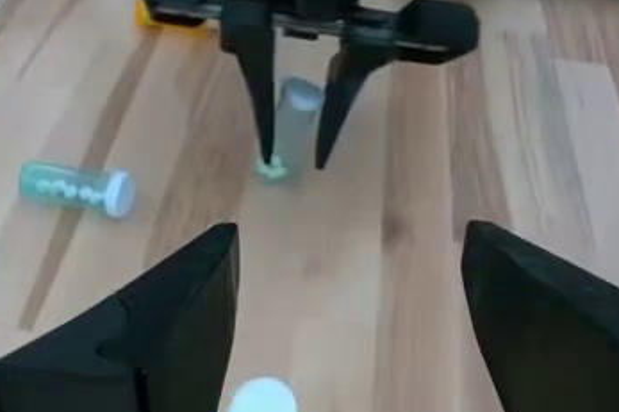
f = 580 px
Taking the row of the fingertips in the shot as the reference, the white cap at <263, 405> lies below it.
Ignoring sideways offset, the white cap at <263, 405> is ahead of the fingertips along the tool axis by 7.7 centimetres.
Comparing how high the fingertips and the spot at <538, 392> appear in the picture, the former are higher.
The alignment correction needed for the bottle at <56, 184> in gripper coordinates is 15.2 centimetres left and 8.1 centimetres down.
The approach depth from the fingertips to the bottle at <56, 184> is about 20.7 centimetres.
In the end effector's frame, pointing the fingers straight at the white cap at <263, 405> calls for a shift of 2.5 centimetres left and 11.5 centimetres down.
